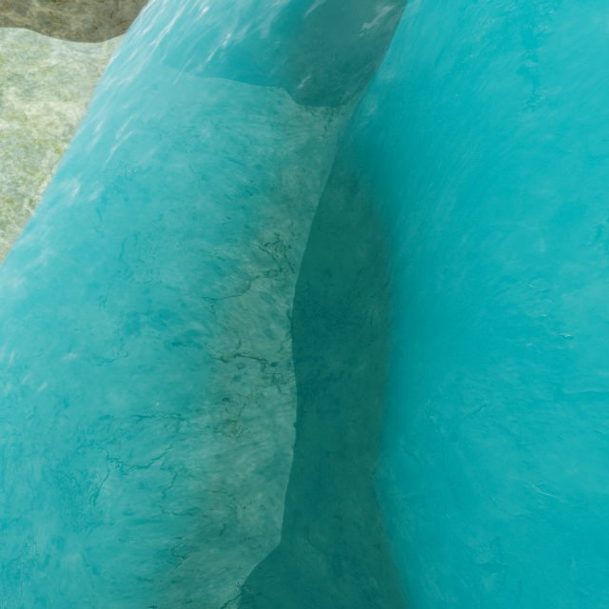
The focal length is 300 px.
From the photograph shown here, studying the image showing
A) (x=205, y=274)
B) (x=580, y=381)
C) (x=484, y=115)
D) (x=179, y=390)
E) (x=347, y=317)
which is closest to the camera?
(x=580, y=381)

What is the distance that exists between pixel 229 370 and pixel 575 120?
932 centimetres

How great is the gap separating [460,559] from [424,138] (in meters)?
6.93

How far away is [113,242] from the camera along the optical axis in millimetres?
9398

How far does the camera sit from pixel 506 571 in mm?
3314

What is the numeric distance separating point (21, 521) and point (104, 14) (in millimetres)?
16862

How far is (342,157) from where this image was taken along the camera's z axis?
10.3 metres

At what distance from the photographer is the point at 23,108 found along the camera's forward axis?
10047 mm

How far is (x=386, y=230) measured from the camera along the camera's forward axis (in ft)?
27.1

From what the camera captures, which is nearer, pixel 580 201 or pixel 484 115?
pixel 580 201

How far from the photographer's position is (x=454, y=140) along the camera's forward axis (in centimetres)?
520

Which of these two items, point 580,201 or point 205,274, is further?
point 205,274

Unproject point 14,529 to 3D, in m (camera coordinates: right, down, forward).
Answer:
(-7.41, 5.76, 7.79)

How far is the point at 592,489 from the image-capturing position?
289cm

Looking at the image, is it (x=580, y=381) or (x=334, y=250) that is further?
(x=334, y=250)

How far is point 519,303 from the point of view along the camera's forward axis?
12.0 feet

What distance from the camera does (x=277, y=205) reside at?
11.1 metres

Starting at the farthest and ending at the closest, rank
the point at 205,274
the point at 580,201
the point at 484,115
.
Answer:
the point at 205,274
the point at 484,115
the point at 580,201

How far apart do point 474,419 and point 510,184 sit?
3.13 m

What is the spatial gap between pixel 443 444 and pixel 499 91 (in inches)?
202

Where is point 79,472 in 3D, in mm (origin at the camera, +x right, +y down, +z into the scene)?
(-5710, 4262, 7727)

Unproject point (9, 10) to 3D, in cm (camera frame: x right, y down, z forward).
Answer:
(-1059, -1055, 1095)

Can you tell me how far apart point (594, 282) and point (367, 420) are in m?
5.70
